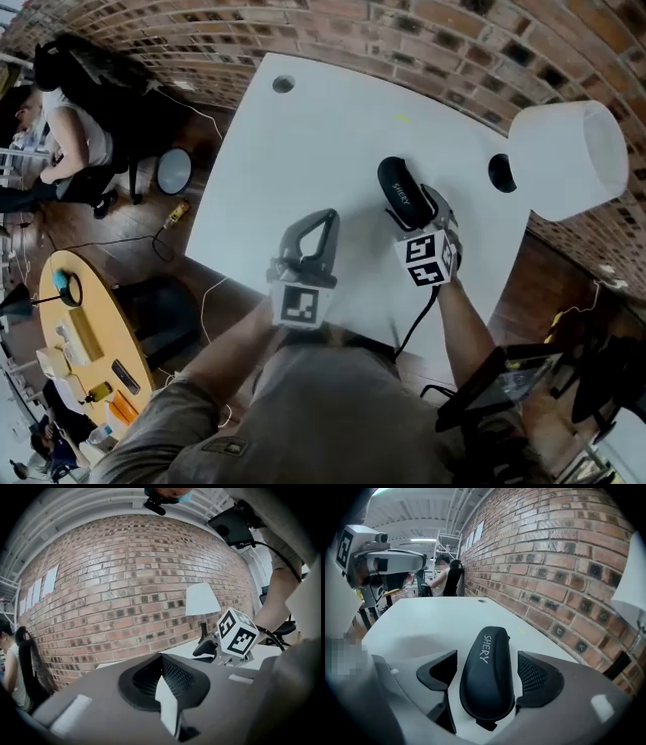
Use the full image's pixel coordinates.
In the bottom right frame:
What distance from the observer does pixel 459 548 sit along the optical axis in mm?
1511

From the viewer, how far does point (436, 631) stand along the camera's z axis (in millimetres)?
187

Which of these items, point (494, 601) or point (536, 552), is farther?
point (494, 601)

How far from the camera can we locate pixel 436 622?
0.723ft

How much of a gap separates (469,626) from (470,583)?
0.838m

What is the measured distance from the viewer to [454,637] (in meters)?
0.185

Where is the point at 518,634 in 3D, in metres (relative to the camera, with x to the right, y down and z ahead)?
(0.109, 0.066, 0.237)

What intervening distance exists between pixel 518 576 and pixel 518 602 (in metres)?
0.130

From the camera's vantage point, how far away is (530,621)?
30.8cm

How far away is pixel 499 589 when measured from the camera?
0.472m

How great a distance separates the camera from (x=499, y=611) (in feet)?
1.252

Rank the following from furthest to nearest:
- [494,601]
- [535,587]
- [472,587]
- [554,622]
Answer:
[472,587] → [494,601] → [535,587] → [554,622]

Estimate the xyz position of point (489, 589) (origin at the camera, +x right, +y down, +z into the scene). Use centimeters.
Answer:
(2.8, -19.6, 56.7)

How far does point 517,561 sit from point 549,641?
1.283 feet

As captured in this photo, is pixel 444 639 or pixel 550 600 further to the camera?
pixel 550 600

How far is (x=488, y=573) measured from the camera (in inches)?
22.06

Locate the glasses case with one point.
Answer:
(488, 673)

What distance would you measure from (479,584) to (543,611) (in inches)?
24.46
